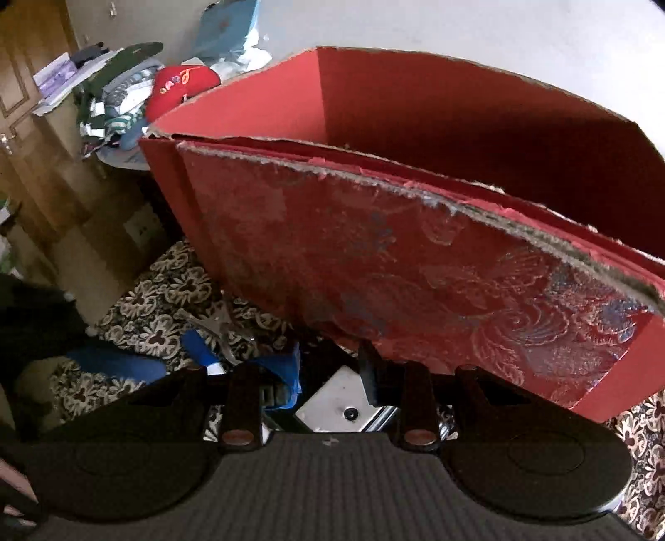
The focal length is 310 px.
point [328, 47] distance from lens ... 22.0 cm
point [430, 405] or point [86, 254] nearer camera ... point [430, 405]
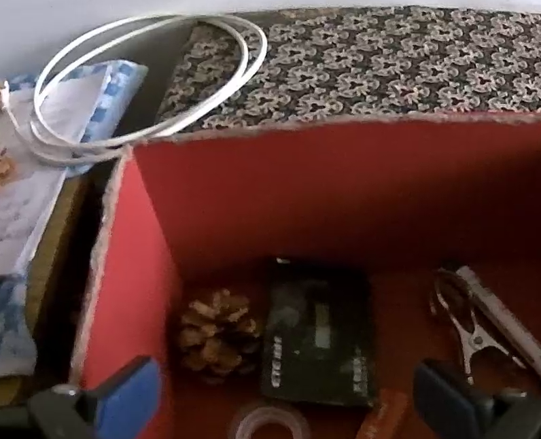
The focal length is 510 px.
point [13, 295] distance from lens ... 35.4 cm
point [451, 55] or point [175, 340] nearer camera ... point [175, 340]
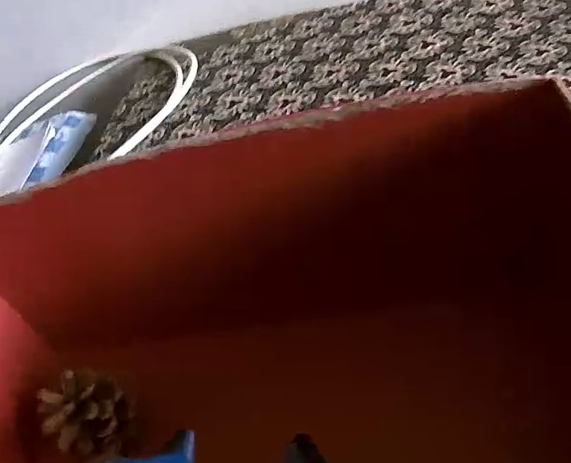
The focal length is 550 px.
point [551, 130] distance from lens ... 19.4 cm
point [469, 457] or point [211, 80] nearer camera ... point [469, 457]
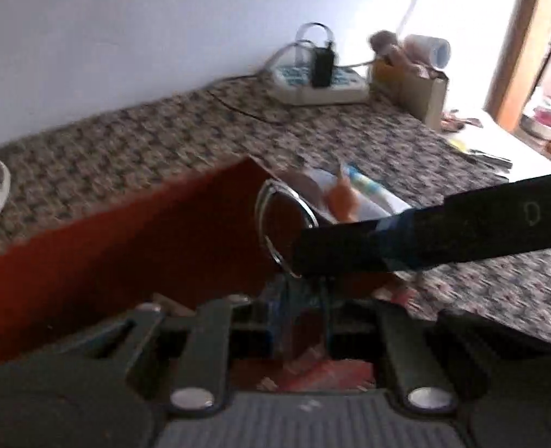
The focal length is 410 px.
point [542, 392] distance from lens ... 5.5 cm
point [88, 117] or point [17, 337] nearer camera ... point [17, 337]
